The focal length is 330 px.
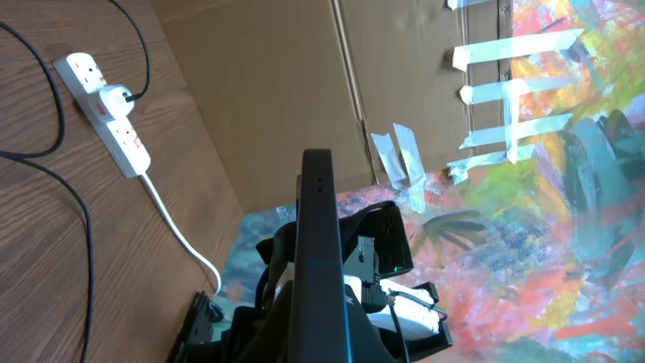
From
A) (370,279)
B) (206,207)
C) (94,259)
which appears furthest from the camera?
(206,207)

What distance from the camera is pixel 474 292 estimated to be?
4.195ft

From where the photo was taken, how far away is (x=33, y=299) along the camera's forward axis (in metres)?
0.372

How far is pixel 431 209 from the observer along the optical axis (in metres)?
1.097

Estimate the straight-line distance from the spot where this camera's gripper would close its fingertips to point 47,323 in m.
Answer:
0.450

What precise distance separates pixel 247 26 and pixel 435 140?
61.1cm

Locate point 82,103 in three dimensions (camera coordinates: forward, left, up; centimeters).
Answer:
(49.7, 37.0, 12.1)

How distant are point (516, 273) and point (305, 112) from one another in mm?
1001

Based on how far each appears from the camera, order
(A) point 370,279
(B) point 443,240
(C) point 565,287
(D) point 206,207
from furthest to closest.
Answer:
(C) point 565,287 > (B) point 443,240 > (D) point 206,207 > (A) point 370,279

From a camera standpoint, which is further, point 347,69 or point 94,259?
point 347,69

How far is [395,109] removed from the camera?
0.927m

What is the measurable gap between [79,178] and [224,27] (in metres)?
0.543

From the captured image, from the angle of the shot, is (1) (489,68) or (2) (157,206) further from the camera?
(1) (489,68)

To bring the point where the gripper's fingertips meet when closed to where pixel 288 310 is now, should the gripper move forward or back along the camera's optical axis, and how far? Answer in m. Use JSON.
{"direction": "back", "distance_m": 0.021}

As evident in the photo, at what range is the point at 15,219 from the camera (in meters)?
0.374

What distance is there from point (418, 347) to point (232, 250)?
83.5 centimetres

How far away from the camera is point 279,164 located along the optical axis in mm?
1003

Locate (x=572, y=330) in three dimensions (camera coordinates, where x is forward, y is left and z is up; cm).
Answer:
(137.6, -106.0, -62.9)

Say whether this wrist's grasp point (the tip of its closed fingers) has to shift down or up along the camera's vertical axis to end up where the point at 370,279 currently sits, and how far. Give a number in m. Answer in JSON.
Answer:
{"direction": "down", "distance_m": 0.022}

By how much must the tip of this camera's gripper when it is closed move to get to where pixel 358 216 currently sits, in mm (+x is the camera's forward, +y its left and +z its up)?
(182, -30, 5)

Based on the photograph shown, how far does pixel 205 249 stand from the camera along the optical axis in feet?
2.532

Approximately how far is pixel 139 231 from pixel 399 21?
2.482 feet

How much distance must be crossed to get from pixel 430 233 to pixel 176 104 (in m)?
0.890

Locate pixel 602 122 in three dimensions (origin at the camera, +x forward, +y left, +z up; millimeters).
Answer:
(962, -827, 177)

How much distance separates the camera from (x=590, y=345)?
1.415 metres

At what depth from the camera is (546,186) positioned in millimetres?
1059

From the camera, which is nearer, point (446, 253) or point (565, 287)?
point (446, 253)
